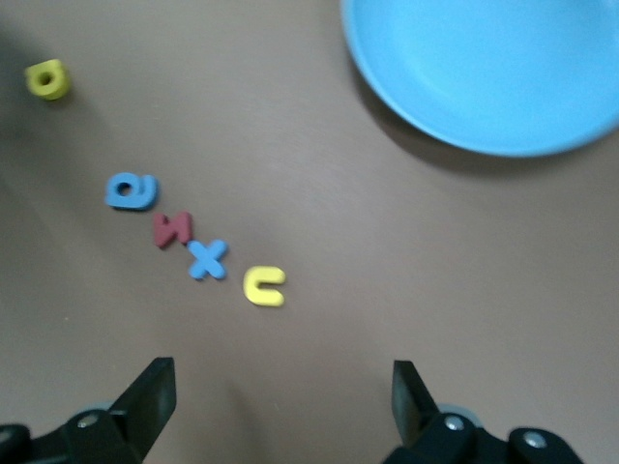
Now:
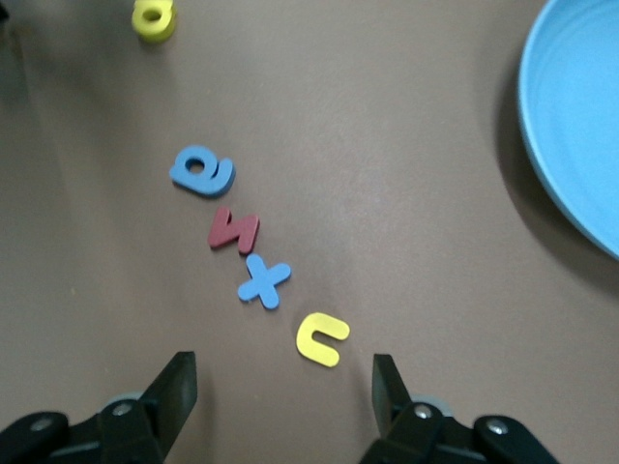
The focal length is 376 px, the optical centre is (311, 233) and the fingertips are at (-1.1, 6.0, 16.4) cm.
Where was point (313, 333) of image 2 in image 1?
[258, 285]
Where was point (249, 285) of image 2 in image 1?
[196, 266]
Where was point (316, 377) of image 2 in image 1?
[271, 317]
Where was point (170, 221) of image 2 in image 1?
[120, 239]
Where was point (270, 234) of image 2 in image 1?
[201, 221]
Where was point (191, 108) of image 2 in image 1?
[107, 144]
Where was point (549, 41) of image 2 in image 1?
out of view
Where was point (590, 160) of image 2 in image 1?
[433, 74]
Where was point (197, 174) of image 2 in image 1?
[129, 195]
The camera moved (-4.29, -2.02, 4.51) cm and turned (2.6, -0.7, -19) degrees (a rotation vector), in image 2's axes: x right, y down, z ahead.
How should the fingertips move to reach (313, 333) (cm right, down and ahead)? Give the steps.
Same point in image 1: (258, 285)
Lens distortion: small
Corrected for the turn = (258, 285) rotated by (-2.6, 0.7, 19) degrees = (245, 283)
Shift in x = 245 - 313 = -68 px
Pixels from centre = 245 - 311 = -66 px
Depth = (focal length * move right - pixels from centre * move ahead) / shift = (376 * (-4.29) - (-66) * 4.51) / (-68) = (-1613.04 - (-297.66)) / (-68) = -1315.38 / (-68) = 19.3 cm
Right of the camera = (x - centre x) * depth / focal length = (313 - 311) * 19.3 / 376 = 0.1 cm
Down from the camera = (y - centre y) * depth / focal length = (333 - 233) * 19.3 / 376 = 5.1 cm
Offset = (right, down, depth) - fingertips = (0.1, 5.1, 19.3) - (-1.1, 6.0, 16.4) = (1.2, -0.9, 2.9) cm
Is that point where the fingertips would close? no
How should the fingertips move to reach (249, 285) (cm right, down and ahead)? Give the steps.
Same point in image 1: (196, 266)
Lens distortion: small
Corrected for the turn = (196, 266) rotated by (-2.6, 0.7, 19) degrees = (193, 244)
Shift in x = 193 - 249 = -56 px
Pixels from centre = 193 - 311 = -118 px
Depth = (focal length * move right - pixels from centre * move ahead) / shift = (376 * (-4.29) - (-118) * 4.51) / (-56) = (-1613.04 - (-532.18)) / (-56) = -1080.86 / (-56) = 19.3 cm
Right of the camera = (x - centre x) * depth / focal length = (249 - 311) * 19.3 / 376 = -3.2 cm
Down from the camera = (y - centre y) * depth / focal length = (285 - 233) * 19.3 / 376 = 2.7 cm
Offset = (right, down, depth) - fingertips = (-3.2, 2.7, 19.3) - (-1.1, 6.0, 16.4) = (-2.1, -3.3, 2.9) cm
Is that point where the fingertips would close? no
